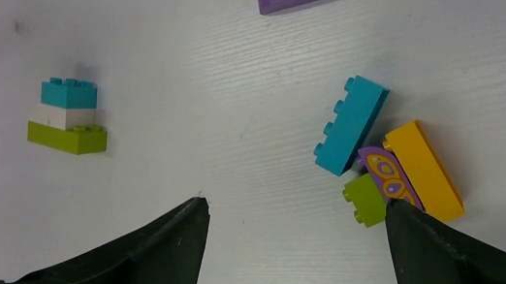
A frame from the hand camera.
[request] Is this statement false or true: the teal lego at <358, 110> is not to the right of the green brick at <81, 140>? Return JSON.
[reply] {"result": "false"}
[request] Picture a shutter sliding down over the image from the top. Which gets covered first: the teal lego at <358, 110> or the yellow brick at <439, 197>? Return JSON.
[reply] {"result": "the teal lego"}
[request] Suppose the teal lego at <358, 110> stays put and the yellow brick at <439, 197> gets nudged away from it. Seen from the camera, does the yellow brick at <439, 197> slide left or right? Return JSON.
[reply] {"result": "right"}
[request] If the yellow brick at <439, 197> were exchanged with the green brick at <81, 140>, would the yellow brick at <439, 197> have to travel leftward in the camera's view? Return JSON.
[reply] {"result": "yes"}
[request] A laser rangefinder at the camera fires one pulse that strikes both the yellow brick at <439, 197> and the green brick at <81, 140>. Does the reflection off the yellow brick at <439, 197> come back earlier? Return JSON.
[reply] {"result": "yes"}
